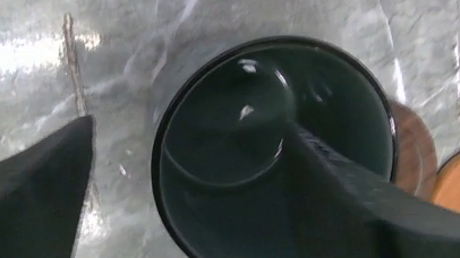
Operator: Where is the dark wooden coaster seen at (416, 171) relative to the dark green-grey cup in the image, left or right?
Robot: right
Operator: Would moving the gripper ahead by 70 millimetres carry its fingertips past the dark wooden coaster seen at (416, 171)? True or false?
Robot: true
